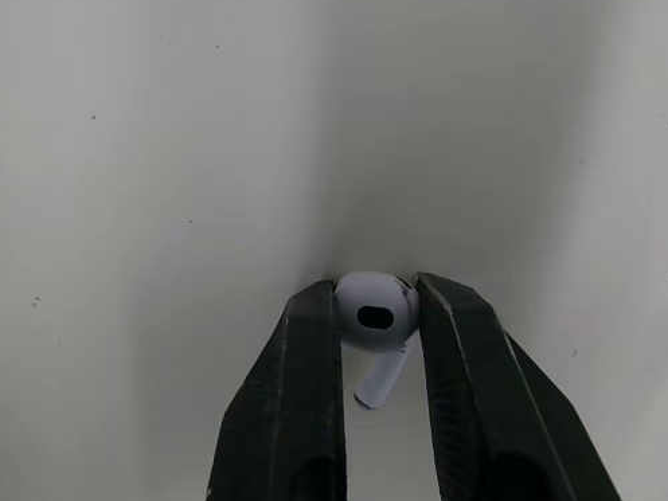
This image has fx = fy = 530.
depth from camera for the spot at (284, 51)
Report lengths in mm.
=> 82 millimetres.
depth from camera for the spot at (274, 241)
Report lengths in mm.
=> 96 millimetres.
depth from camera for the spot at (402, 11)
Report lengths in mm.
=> 81 millimetres.
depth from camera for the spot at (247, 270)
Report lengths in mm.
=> 98 millimetres.
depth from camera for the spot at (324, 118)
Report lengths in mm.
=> 87 millimetres.
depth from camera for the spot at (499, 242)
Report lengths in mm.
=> 99 millimetres.
